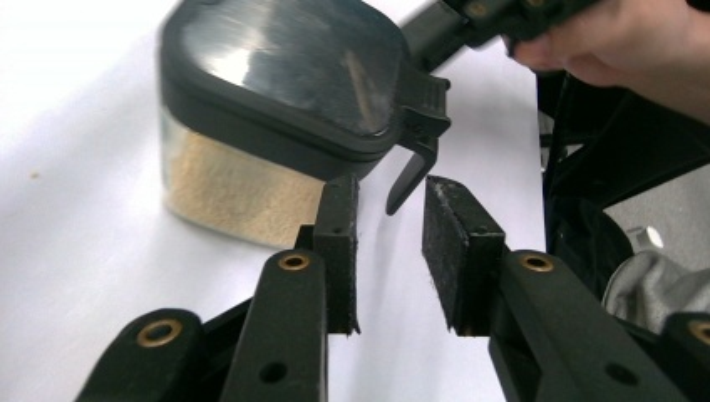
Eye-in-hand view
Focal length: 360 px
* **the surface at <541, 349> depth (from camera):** 5.6 cm
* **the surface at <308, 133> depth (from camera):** 10.5 cm
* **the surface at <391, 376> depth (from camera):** 16.6 cm
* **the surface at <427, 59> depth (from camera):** 16.5 cm
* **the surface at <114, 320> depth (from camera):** 13.4 cm
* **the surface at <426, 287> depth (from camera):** 19.6 cm
